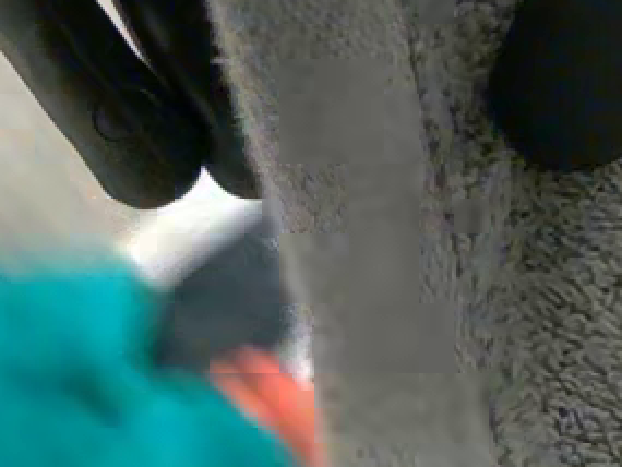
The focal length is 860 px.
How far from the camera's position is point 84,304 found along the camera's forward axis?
0.399 metres

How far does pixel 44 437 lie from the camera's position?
352 millimetres

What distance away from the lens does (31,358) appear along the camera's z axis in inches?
14.84

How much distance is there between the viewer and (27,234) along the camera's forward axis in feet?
2.238

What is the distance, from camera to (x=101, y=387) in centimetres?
37.9
